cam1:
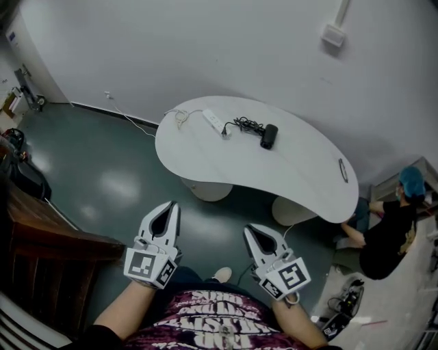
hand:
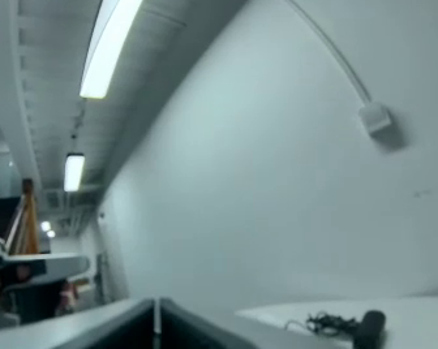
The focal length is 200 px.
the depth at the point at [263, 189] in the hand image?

The point at [263, 189] in the hand image sits about 92.7 centimetres away.

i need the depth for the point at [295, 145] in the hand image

It's about 82.7 centimetres away.

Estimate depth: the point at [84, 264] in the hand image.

About 18.5 centimetres from the camera.

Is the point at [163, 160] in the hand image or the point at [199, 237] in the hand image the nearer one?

Looks like the point at [199, 237] in the hand image.

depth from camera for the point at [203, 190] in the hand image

121.0 centimetres or so.

